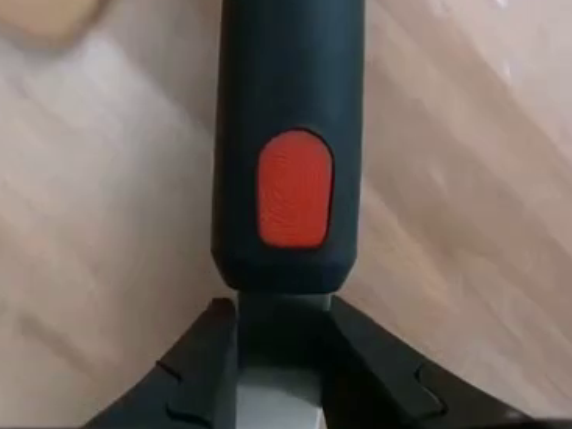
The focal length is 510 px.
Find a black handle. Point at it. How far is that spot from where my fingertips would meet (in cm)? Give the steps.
Where the fingertips would meet: pixel (282, 317), depth ≈ 10.9 cm
Black handle: pixel (287, 183), depth ≈ 8.5 cm
Forward = object depth − fingertip depth = 8.5 − 10.9 = -2.4 cm
Right of the fingertips ≈ -0.1 cm
Down from the fingertips ≈ -2.7 cm
Total distance = √(forward² + right² + down²) = √((-2.4)² + (-0.1)² + (-2.7)²) = 3.6 cm
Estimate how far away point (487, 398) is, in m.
0.064
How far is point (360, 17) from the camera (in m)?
0.089
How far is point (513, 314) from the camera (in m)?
0.117
